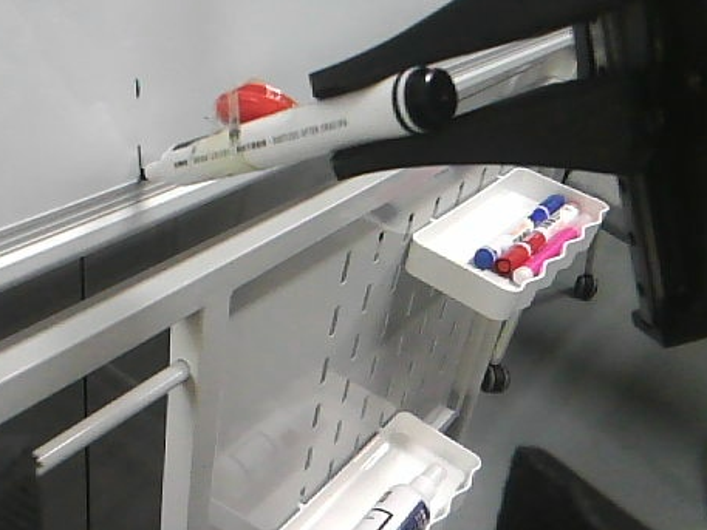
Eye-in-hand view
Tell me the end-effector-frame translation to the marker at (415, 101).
3.4 cm to the right, then 4.8 cm up, then 8.5 cm forward

